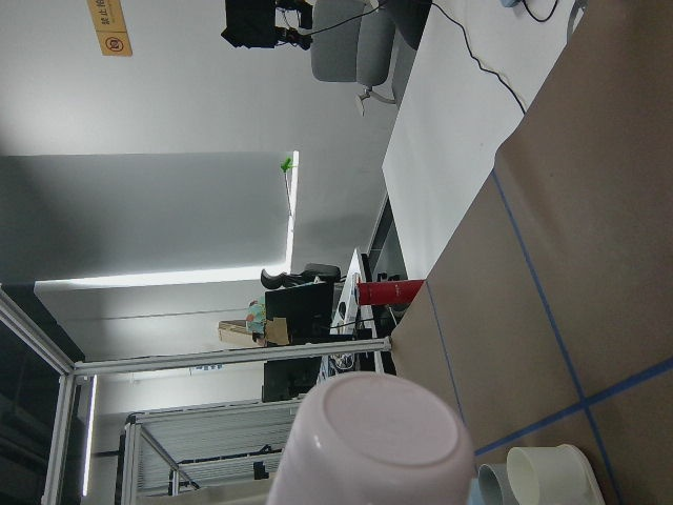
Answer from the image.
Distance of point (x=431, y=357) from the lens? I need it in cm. 117 cm
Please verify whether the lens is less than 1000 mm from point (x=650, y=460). Yes
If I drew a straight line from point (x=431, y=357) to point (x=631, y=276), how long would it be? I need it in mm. 670 mm
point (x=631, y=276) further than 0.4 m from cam Yes
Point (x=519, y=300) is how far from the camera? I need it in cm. 77 cm
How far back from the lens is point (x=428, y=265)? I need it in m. 1.43 m
